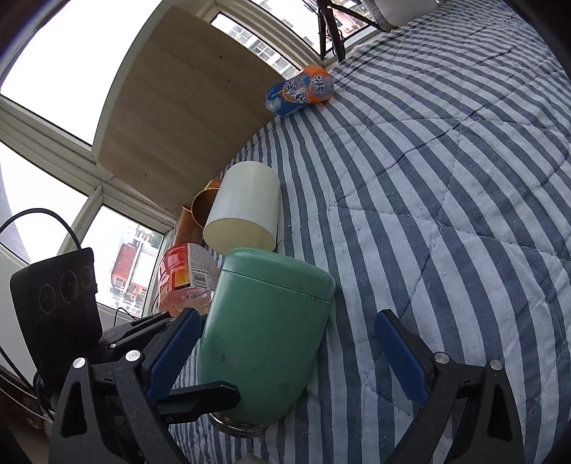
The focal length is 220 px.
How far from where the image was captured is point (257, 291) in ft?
0.378

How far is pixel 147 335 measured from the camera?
5.54 inches

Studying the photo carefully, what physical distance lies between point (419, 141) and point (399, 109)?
60 millimetres

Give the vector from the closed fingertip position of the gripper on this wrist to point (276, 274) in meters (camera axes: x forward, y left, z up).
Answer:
(-0.013, 0.006, 0.022)

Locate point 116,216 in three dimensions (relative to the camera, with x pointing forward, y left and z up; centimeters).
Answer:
(65.1, 65.0, 12.0)

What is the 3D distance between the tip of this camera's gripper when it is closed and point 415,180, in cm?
12.6

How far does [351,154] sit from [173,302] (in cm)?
24.1

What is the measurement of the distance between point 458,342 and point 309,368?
9.0cm

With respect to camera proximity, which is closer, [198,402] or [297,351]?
[198,402]

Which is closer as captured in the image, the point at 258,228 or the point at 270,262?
the point at 270,262

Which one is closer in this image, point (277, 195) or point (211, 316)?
point (211, 316)

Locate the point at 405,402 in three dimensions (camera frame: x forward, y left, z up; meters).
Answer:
(0.082, -0.064, -0.082)

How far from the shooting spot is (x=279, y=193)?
0.253 metres

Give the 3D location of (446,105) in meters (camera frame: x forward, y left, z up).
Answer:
(0.126, -0.145, 0.127)

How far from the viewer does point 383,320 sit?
99mm

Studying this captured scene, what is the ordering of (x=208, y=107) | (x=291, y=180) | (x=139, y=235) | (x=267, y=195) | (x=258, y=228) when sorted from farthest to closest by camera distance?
(x=139, y=235) > (x=208, y=107) > (x=291, y=180) > (x=267, y=195) > (x=258, y=228)

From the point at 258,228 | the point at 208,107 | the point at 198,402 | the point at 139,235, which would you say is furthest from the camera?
the point at 139,235

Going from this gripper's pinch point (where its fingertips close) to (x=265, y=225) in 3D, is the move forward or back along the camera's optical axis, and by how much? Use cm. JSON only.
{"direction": "forward", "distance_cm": 7.0}

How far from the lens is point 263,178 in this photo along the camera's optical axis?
0.747 feet

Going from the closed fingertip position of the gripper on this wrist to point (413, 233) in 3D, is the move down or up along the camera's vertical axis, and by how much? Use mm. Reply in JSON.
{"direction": "up", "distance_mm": 45}

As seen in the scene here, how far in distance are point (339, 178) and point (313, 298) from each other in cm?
12.8

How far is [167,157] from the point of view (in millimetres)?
516

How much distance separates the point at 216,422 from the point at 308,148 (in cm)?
29.7

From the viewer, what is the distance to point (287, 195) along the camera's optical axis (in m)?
0.254

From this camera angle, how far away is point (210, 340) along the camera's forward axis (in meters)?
0.113

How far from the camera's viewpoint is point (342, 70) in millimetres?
297

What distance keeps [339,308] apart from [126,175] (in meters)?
0.741
